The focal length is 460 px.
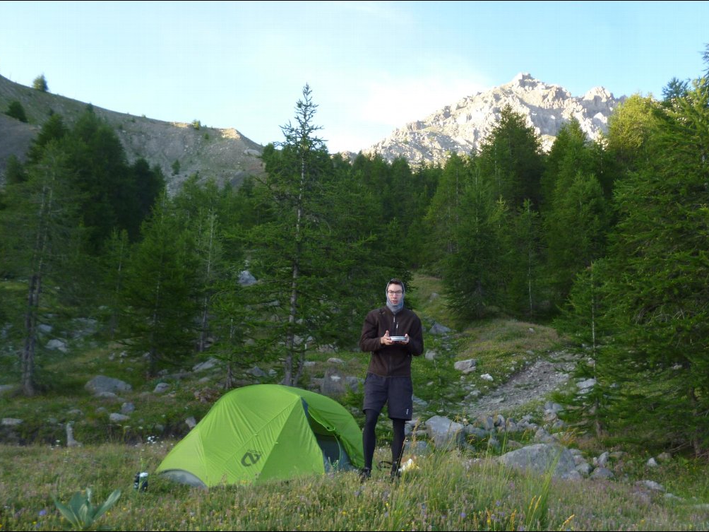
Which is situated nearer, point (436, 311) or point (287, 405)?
point (287, 405)

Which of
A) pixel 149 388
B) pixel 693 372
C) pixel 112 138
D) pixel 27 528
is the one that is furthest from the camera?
pixel 112 138

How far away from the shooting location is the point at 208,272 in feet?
76.5

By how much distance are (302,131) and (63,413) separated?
464 inches

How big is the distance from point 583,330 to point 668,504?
6.33 m

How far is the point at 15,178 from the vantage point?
1279 cm

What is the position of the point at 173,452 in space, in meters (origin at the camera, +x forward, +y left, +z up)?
(8.55, 3.32, -3.42)

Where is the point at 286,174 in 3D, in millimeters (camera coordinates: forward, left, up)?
(15377, 2259, 3059)

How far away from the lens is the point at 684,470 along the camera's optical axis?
8558 millimetres

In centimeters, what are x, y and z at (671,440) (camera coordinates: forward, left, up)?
(968, -687, -377)

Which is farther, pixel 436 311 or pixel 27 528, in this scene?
pixel 436 311

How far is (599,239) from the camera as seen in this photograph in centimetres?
2557

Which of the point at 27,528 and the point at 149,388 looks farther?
the point at 149,388

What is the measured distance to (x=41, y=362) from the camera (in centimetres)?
1600

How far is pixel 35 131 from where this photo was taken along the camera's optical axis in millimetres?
35680

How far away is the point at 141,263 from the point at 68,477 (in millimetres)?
16629

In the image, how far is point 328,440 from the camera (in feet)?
29.2

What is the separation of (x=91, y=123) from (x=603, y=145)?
4531 cm

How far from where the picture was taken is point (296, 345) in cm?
1514

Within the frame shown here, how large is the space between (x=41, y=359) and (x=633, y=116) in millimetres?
37905

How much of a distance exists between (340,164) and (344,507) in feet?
175

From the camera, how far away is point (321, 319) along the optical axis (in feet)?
48.7

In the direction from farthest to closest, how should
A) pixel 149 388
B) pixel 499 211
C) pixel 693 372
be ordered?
1. pixel 499 211
2. pixel 149 388
3. pixel 693 372
